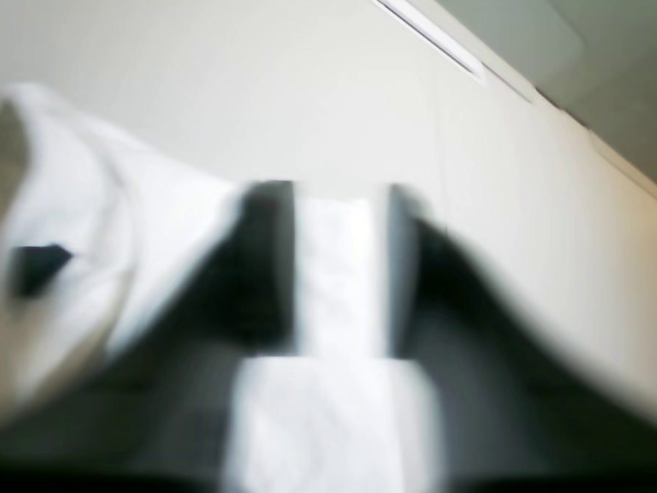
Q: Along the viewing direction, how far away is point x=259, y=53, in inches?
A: 13.3 inches
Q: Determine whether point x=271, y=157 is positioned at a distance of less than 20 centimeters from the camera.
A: No
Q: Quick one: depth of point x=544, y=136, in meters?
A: 0.682 meters
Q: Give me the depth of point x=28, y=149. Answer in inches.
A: 7.6 inches
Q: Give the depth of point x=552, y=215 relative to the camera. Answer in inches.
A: 23.0 inches
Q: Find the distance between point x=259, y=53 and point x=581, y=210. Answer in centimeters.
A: 58.9 centimeters
